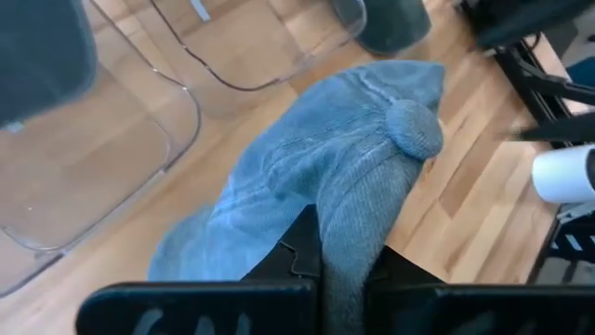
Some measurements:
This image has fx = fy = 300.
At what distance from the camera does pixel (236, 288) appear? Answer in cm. 3.4 cm
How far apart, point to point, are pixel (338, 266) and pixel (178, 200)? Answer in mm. 258 mm
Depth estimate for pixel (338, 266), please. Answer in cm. 7.4 cm
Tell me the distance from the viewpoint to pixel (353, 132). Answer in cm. 10.4 cm
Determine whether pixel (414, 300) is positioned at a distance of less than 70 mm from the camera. Yes
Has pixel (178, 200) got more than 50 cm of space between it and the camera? No
